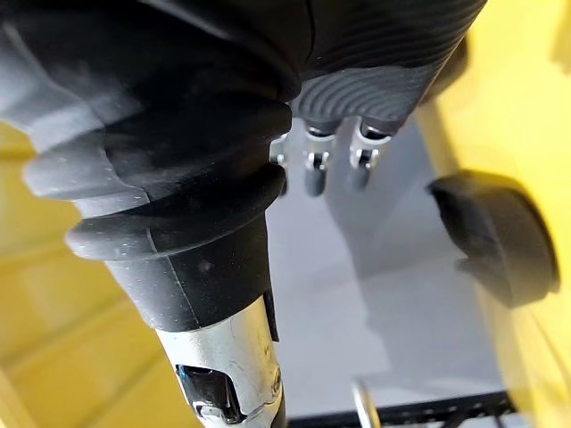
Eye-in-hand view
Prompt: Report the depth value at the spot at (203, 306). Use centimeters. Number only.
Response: 7.8

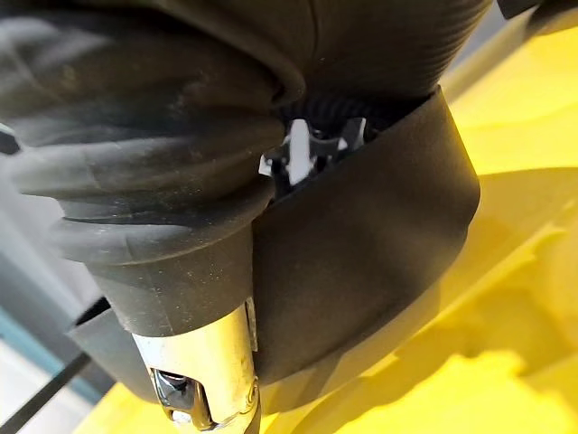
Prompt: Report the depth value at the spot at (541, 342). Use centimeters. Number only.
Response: 9.3

